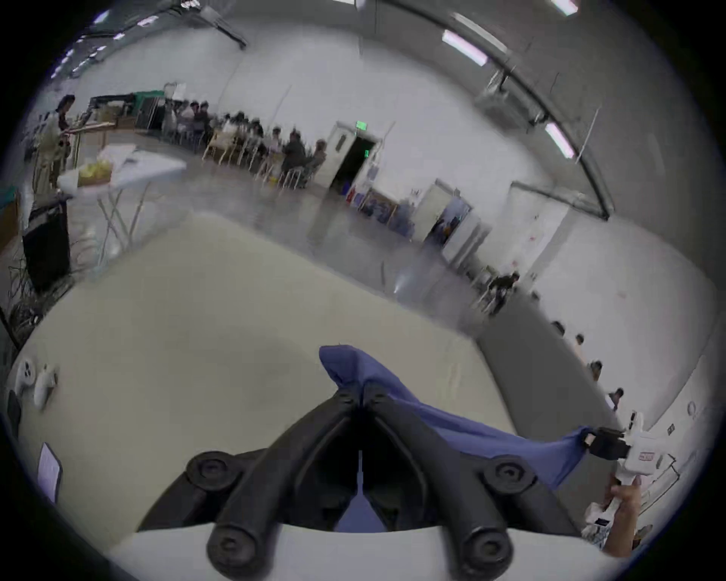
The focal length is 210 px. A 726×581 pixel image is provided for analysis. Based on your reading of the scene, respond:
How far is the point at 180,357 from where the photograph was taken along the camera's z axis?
400 millimetres

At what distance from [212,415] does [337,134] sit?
716.5 centimetres

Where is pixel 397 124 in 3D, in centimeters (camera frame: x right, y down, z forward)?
(106.1, -508.4, 521.2)

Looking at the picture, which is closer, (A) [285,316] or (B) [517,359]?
(A) [285,316]

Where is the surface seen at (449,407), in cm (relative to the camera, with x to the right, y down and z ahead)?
(36.0, 48.1, 76.4)

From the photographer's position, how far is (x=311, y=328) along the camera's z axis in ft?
2.448

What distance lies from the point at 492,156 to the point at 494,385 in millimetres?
7689

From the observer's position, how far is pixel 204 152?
10.871 feet

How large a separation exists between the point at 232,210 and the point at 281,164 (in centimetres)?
230.7

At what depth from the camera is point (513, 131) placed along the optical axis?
8.246 ft

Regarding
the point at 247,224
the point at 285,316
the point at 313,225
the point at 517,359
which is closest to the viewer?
the point at 285,316

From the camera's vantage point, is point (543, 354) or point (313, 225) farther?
point (313, 225)

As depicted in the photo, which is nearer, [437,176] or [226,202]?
[226,202]

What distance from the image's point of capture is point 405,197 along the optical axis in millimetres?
6458

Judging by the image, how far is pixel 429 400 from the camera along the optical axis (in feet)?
2.449

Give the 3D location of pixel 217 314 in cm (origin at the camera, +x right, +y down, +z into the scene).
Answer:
(-45.1, 7.2, 56.8)

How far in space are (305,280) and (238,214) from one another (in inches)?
76.27

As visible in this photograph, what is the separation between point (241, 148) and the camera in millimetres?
3839

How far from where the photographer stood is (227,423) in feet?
1.181

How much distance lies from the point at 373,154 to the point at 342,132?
1206mm

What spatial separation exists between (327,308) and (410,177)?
658.7 centimetres

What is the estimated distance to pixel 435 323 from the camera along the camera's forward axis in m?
1.328

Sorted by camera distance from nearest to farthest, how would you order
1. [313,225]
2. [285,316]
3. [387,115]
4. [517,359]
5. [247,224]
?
[285,316] → [517,359] → [247,224] → [313,225] → [387,115]
